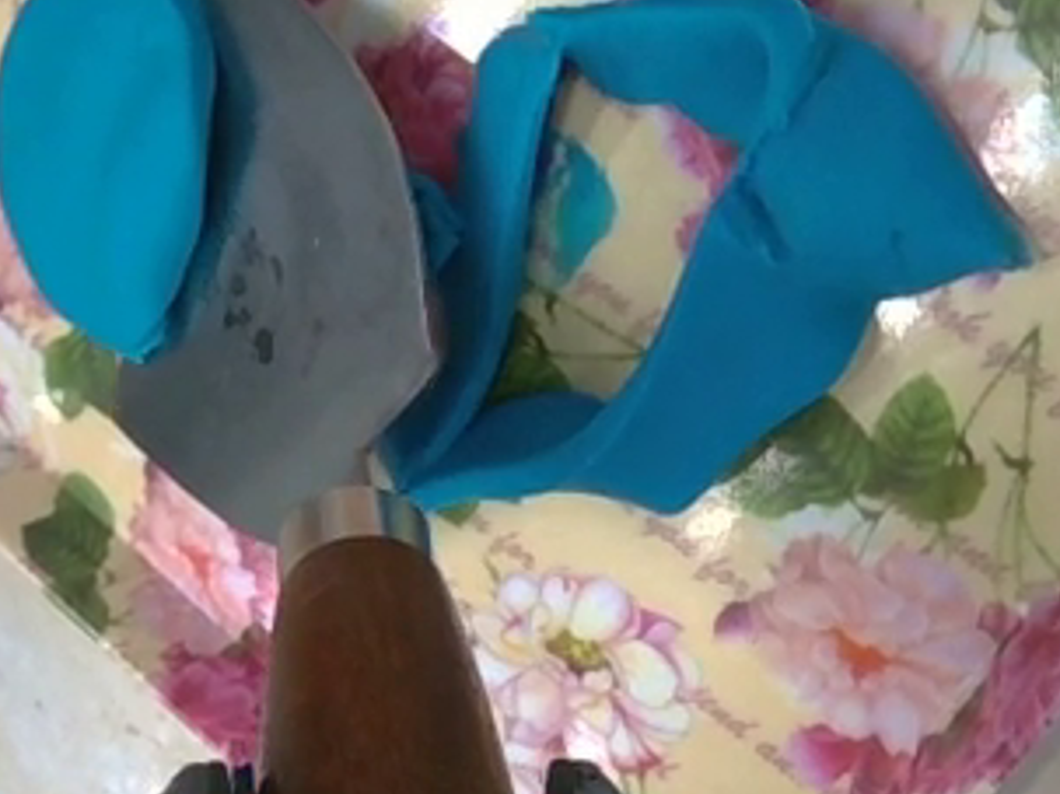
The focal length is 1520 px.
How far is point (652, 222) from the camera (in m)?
0.205
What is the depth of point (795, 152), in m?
0.180
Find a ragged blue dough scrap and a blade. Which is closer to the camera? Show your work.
Ragged blue dough scrap: pixel (736, 225), depth ≈ 18.2 cm
Blade: pixel (299, 313), depth ≈ 23.2 cm
Depths: 18.2 < 23.2
Answer: ragged blue dough scrap
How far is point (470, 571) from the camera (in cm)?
24.2
